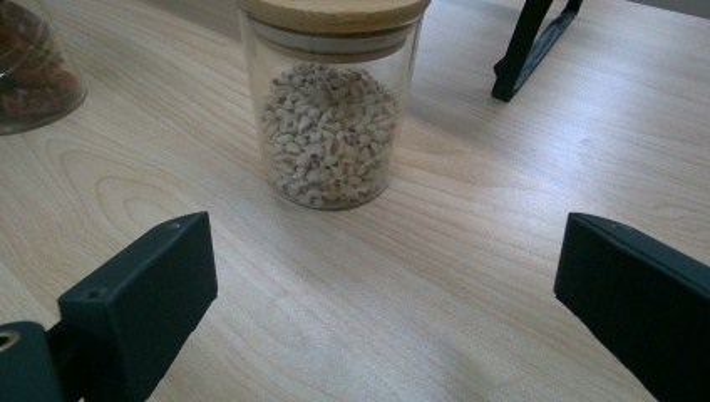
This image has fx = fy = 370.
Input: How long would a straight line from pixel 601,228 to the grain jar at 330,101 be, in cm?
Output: 9.6 centimeters.
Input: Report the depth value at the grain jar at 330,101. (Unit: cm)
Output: 13.7 centimeters.
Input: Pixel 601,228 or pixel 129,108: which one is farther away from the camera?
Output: Pixel 129,108.
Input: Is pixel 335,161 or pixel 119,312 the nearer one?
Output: Pixel 119,312.
